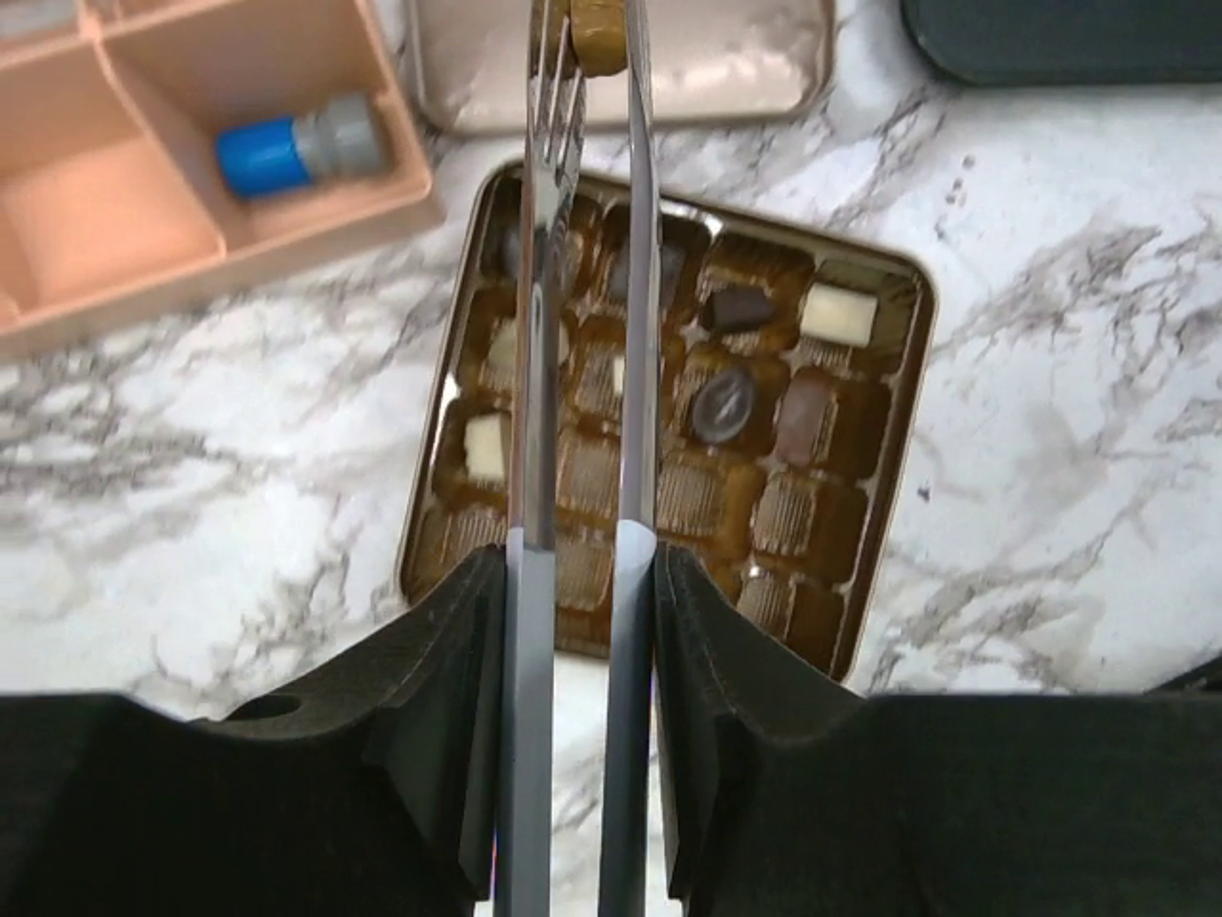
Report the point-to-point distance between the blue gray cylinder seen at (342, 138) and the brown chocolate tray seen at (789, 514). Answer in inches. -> 9.2 inches.
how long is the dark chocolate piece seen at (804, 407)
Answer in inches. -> 1.5 inches.
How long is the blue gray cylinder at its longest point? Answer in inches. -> 2.6 inches.
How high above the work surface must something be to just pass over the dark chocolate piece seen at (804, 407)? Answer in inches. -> 1.5 inches.
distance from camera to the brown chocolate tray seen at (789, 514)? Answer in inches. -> 12.2 inches.
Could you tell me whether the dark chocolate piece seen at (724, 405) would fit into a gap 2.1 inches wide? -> Yes.
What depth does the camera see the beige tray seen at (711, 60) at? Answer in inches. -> 13.1 inches.
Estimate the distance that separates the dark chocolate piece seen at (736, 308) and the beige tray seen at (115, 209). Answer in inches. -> 9.9 inches.
